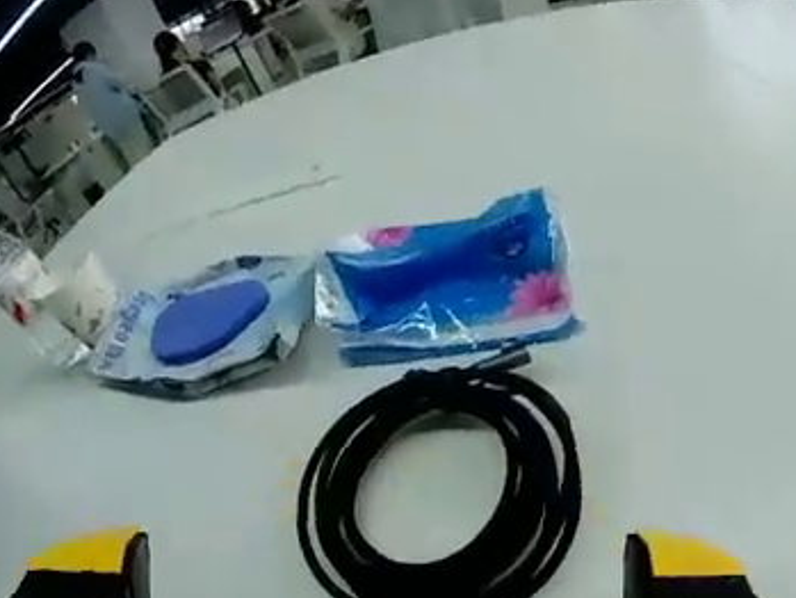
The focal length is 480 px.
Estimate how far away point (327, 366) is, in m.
0.268
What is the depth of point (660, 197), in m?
0.261
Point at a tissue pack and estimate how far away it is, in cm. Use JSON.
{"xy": [455, 275], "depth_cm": 26.0}
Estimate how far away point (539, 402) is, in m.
0.175
